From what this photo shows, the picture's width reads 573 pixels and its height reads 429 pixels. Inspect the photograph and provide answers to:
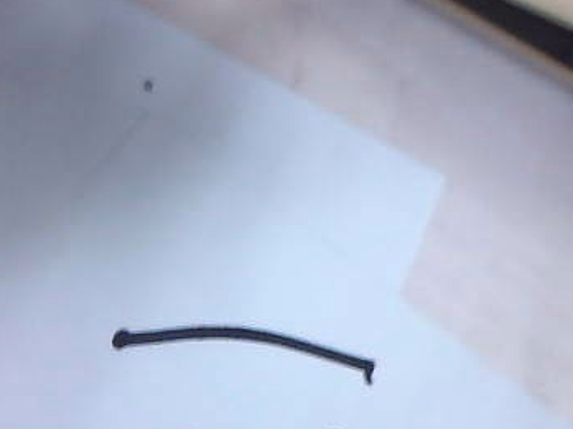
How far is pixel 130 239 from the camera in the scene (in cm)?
23.4

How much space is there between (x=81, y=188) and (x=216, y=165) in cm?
4.2

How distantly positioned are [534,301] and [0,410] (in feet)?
0.56

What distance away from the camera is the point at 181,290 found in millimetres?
234

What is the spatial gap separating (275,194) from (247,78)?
43 mm

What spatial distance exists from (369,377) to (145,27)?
138mm

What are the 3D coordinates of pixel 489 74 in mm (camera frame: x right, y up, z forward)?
(79, 54, 284)

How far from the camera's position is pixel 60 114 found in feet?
0.79

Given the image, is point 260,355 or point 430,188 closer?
point 260,355

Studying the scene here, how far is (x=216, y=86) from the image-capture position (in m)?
0.26

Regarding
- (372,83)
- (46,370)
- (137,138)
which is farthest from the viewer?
(372,83)

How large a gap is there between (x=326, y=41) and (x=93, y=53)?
0.269 ft

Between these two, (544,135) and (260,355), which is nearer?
(260,355)

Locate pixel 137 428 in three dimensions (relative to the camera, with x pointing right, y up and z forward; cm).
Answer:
(-4.1, -6.0, 22.0)

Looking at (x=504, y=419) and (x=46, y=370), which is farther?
(x=504, y=419)

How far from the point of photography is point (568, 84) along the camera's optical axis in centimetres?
29.1

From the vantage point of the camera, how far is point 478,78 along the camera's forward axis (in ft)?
0.93

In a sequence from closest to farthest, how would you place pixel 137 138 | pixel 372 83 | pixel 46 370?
pixel 46 370, pixel 137 138, pixel 372 83

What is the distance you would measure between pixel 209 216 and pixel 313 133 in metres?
0.05

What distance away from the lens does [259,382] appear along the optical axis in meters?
0.23

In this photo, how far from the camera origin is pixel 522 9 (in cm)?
24.4

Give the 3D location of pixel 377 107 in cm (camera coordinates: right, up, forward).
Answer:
(3.3, 3.9, 26.8)

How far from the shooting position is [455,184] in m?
0.27
